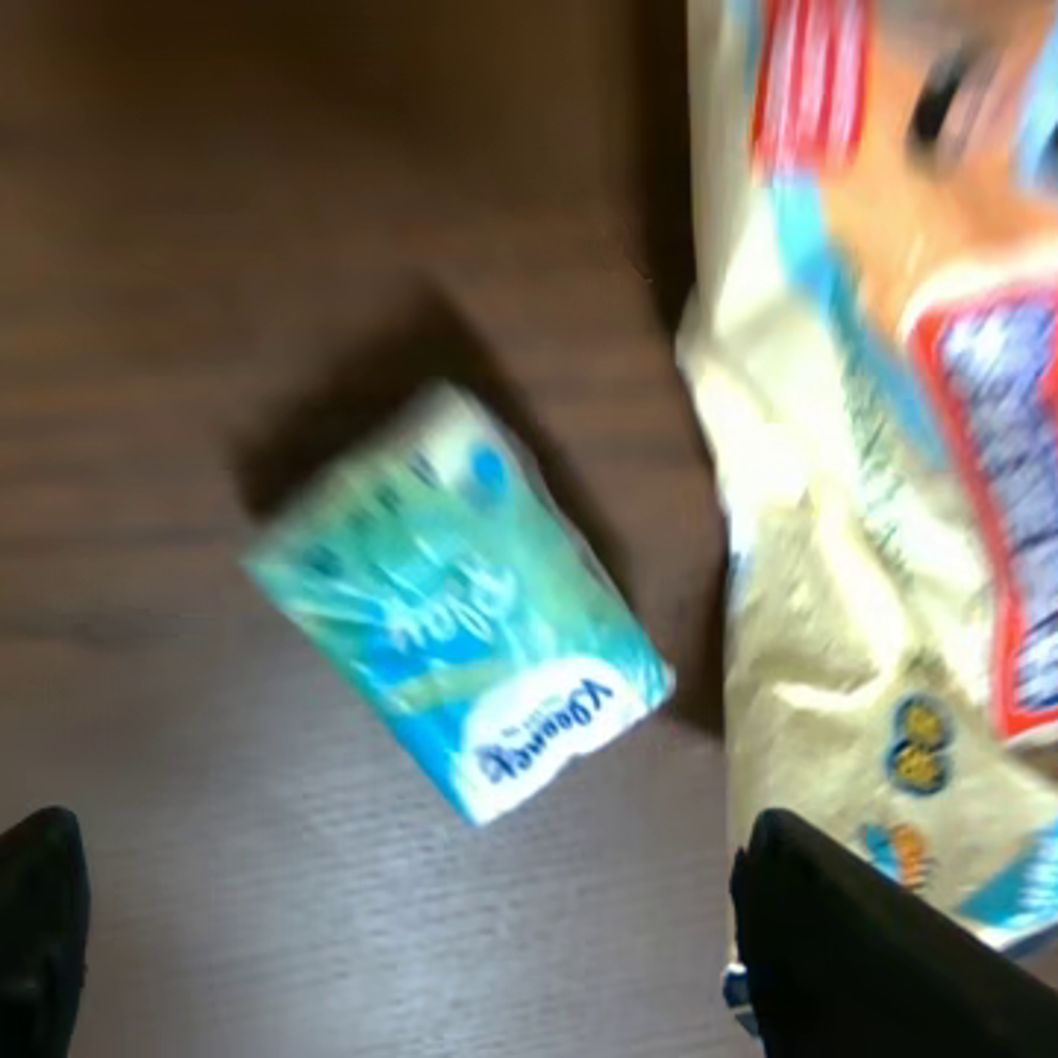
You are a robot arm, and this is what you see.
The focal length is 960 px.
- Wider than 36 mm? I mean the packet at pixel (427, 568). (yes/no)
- Yes
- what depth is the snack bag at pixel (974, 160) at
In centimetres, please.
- Roughly 15.6 cm
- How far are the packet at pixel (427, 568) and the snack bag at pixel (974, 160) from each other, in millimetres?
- Roughly 113 mm
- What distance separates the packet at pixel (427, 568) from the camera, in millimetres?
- Roughly 169 mm
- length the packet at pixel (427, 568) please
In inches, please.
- Roughly 2.8 in
